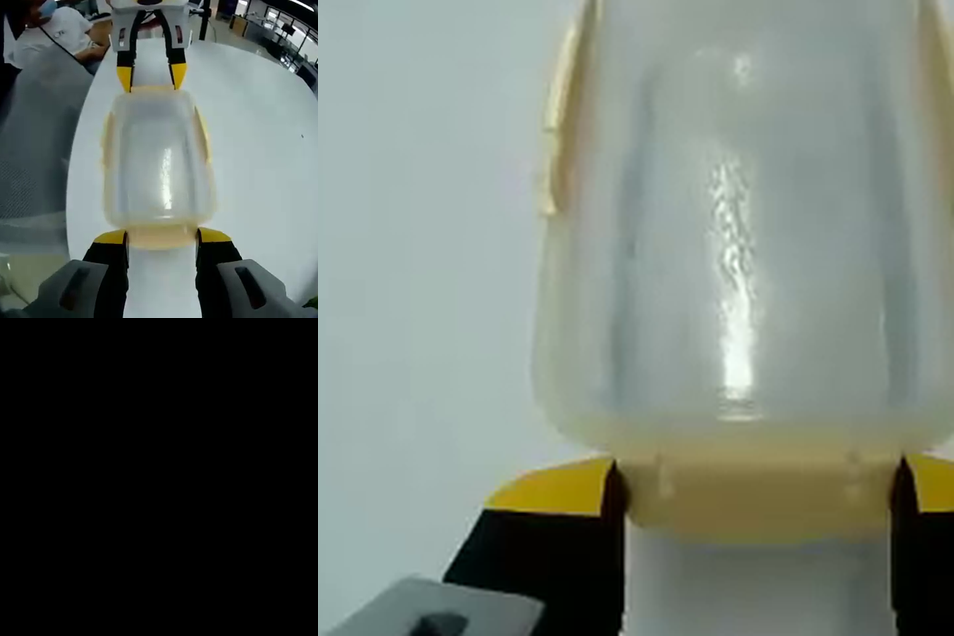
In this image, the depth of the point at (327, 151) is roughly 0.27 m.
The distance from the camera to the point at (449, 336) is 0.22 m.
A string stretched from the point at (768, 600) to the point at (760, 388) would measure 0.08 m.
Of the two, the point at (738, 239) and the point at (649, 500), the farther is the point at (738, 239).
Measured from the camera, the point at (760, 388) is 0.18 m away.
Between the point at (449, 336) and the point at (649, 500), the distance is 0.13 m.
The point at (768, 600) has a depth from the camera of 0.18 m.
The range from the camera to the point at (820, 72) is 0.19 m.
